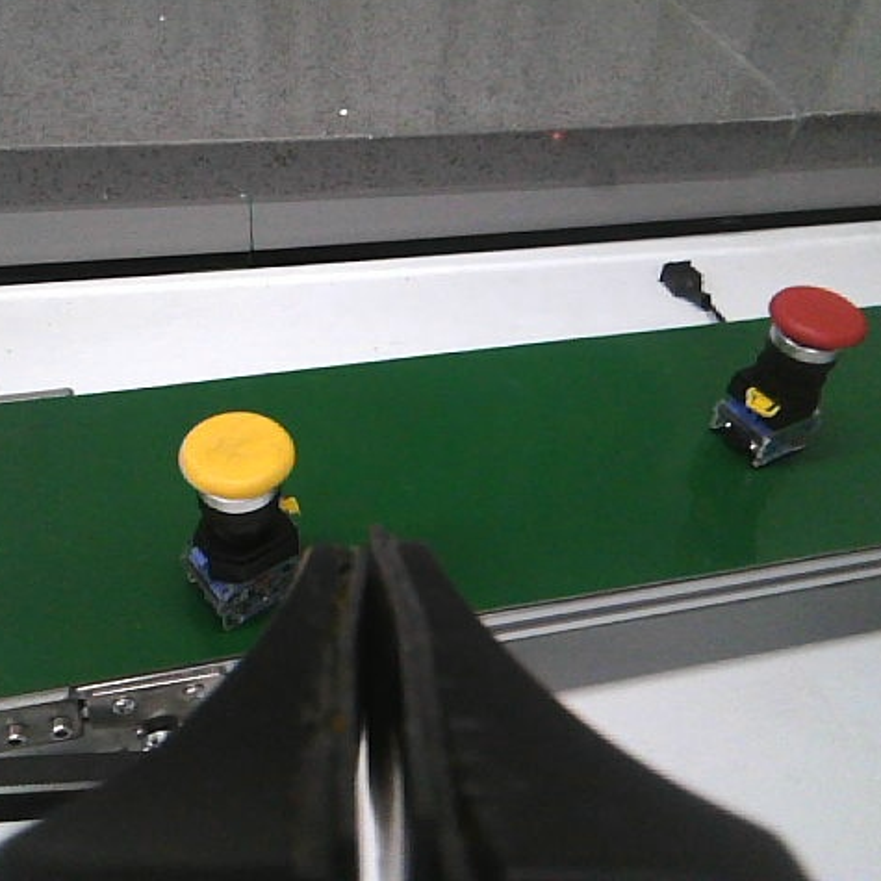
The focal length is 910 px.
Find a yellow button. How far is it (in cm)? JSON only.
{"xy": [238, 455], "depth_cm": 29.7}
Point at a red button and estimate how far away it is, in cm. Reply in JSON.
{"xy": [815, 316], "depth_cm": 36.7}
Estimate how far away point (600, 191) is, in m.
0.64
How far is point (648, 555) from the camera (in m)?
0.37
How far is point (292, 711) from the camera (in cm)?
7.6
